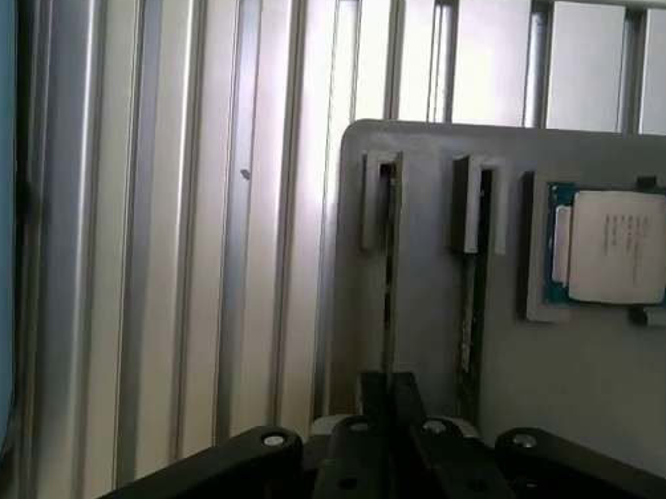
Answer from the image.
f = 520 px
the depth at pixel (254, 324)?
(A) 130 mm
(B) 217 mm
B
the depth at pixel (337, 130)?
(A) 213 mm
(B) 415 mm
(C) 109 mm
A
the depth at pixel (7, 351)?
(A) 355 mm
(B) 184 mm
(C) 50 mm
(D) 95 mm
B
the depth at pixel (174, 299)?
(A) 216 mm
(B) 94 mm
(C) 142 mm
A
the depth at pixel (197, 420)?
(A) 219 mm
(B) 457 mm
A
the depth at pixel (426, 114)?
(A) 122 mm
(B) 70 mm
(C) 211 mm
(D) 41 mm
C
